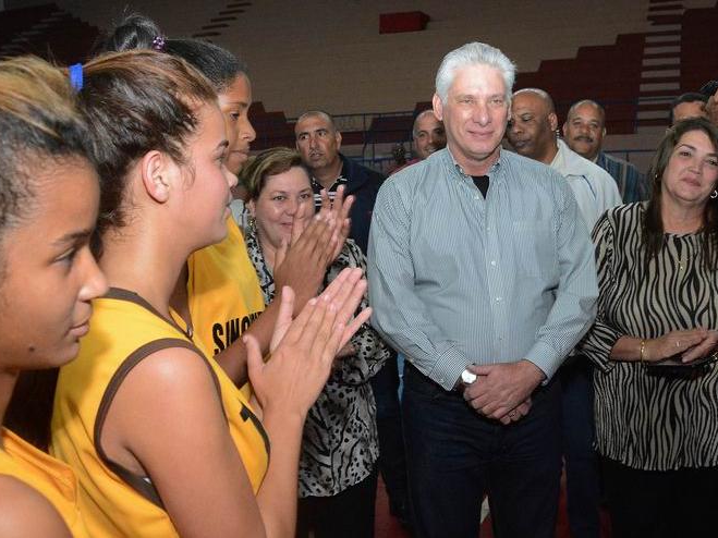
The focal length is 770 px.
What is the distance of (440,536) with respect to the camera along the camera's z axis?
2.41 metres

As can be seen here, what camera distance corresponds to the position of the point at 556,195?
2.51 meters

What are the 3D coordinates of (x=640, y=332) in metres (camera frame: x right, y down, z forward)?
(0.93, 0.21, 2.54)

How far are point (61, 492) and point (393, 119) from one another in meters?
12.5

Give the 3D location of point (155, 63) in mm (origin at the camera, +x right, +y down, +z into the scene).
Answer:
(-313, -316, 1184)

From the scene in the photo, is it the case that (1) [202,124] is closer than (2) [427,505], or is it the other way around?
(1) [202,124]

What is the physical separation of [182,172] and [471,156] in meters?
1.50

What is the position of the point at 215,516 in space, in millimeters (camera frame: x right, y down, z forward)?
(-191, 329, 1021)

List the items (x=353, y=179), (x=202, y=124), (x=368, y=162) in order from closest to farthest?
(x=202, y=124) < (x=353, y=179) < (x=368, y=162)

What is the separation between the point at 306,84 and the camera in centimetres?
1578

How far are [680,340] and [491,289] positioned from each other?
62 centimetres

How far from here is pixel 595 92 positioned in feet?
44.0

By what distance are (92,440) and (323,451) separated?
1.30m

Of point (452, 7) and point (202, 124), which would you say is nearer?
point (202, 124)

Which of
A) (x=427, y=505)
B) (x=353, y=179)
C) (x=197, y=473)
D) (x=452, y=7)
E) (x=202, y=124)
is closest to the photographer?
(x=197, y=473)

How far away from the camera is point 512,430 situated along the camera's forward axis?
7.77 ft

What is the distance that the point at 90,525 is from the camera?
3.76 feet

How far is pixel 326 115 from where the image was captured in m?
4.78

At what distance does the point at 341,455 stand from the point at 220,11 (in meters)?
17.9

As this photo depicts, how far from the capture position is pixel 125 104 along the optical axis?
1.12 meters

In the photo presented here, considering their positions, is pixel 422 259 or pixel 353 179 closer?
pixel 422 259

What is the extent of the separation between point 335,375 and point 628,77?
12680mm

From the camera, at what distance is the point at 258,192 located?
270 cm
